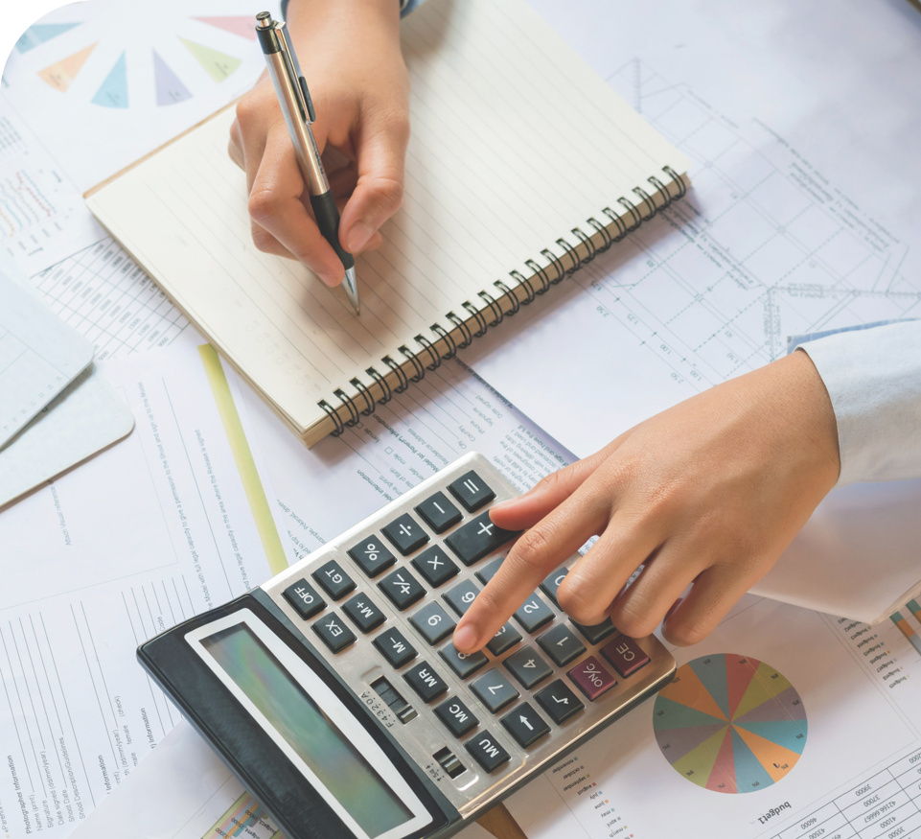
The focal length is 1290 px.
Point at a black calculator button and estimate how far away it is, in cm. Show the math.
Position in the image: (478, 539)
Endpoints: (450, 547), (519, 530)
Span in pixels = sqrt((519 - 450)**2 + (547 - 530)**2) = 71 px
True span ~ 2.9 cm
Depth = focal length * true span / span in pixels = 1290 * 2.9 / 71 = 52.7 cm
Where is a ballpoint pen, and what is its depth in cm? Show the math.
Position in the image: (305, 138)
Endpoints: (264, 11), (359, 314)
Span in pixels = sqrt((359 - 264)**2 + (314 - 11)**2) = 318 px
True span ~ 13.0 cm
Depth = focal length * true span / span in pixels = 1290 * 13.0 / 318 = 52.7 cm
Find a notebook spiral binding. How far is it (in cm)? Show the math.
Position in the image: (495, 307)
Endpoints: (332, 419), (679, 177)
Span in pixels = sqrt((679 - 332)**2 + (419 - 177)**2) = 423 px
True span ~ 19.4 cm
Depth = focal length * true span / span in pixels = 1290 * 19.4 / 423 = 59.2 cm
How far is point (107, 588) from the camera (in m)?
0.542
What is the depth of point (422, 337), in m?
0.583
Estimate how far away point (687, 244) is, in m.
0.619
